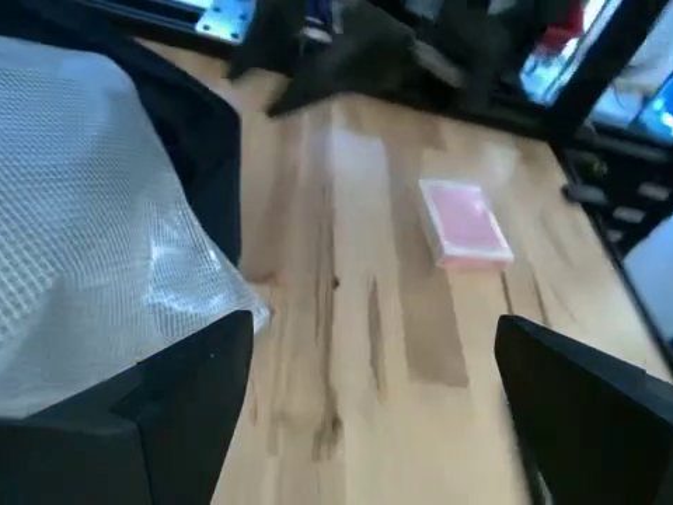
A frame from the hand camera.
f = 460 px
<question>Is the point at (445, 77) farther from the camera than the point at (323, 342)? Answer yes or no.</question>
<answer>no</answer>
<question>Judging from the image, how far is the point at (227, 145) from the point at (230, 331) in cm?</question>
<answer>26</answer>
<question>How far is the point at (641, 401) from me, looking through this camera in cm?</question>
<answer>6</answer>
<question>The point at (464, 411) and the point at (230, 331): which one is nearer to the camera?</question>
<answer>point at (230, 331)</answer>
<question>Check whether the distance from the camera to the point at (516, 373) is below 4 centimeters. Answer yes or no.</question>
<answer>no</answer>
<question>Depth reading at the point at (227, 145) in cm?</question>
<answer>32</answer>
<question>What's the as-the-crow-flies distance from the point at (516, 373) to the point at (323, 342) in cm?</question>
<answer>21</answer>
